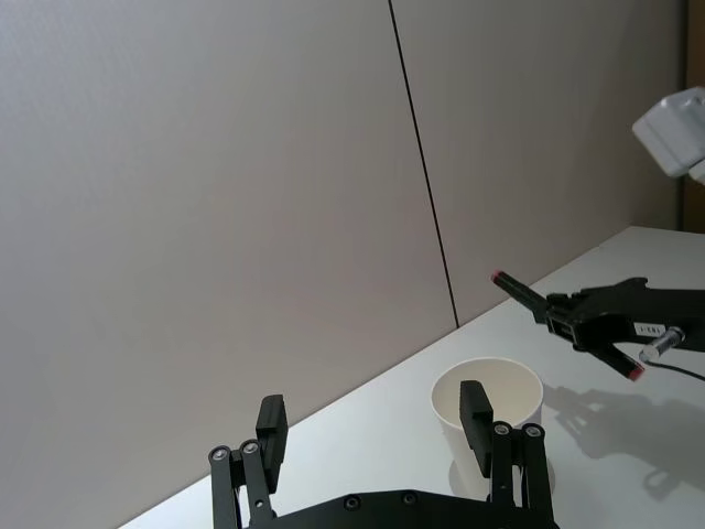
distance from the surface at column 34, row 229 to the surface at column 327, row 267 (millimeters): 288
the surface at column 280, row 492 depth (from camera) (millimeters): 448
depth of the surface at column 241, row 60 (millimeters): 424
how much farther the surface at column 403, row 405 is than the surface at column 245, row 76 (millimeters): 89
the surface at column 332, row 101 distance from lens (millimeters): 476
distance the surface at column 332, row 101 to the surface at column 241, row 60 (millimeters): 103
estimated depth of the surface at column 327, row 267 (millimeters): 518
